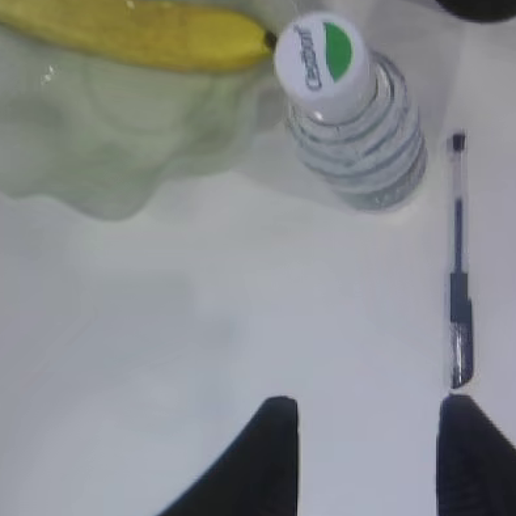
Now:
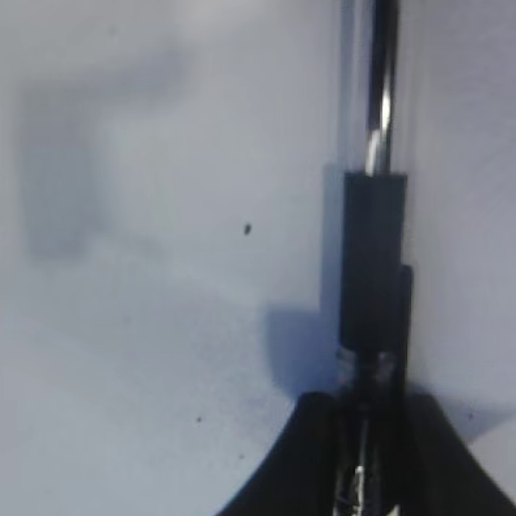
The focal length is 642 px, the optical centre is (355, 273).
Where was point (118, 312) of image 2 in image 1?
[405, 330]
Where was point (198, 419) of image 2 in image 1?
[422, 369]
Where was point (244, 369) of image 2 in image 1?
[440, 353]
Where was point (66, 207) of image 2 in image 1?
[397, 297]
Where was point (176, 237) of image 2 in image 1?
[427, 309]
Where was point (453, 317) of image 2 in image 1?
[507, 343]
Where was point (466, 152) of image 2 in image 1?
[514, 294]
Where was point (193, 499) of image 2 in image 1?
[415, 398]
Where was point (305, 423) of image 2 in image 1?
on the gripper
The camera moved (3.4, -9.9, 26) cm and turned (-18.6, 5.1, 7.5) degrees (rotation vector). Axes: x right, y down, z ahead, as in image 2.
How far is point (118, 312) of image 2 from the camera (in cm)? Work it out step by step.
Same point in image 1: (405, 330)
Lens distortion: small
Without the rotation = (405, 330) rotated by (18.6, -5.1, -7.5) degrees = (341, 116)
Parallax in x = 341 - 118 = 223 px
Pixels from centre = 341 - 355 = -14 px
Depth = (focal length * move right - pixels from centre * move ahead) / parallax = (642 * 3.4 - (-14) * 26) / 223 = (2182.8 - (-364)) / 223 = 2546.8 / 223 = 11.4 cm
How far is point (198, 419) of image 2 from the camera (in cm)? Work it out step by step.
Same point in image 1: (422, 369)
Lens distortion: small
Without the rotation = (422, 369) rotated by (18.6, -5.1, -7.5) degrees = (363, 153)
Parallax in y = 153 - 419 = -266 px
Pixels from centre = 153 - 273 = -120 px
Depth = (focal length * move down - pixels from centre * move ahead) / parallax = (642 * (-9.9) - (-120) * 26) / (-266) = (-6355.8 - (-3120)) / (-266) = -3235.8 / (-266) = 12.2 cm
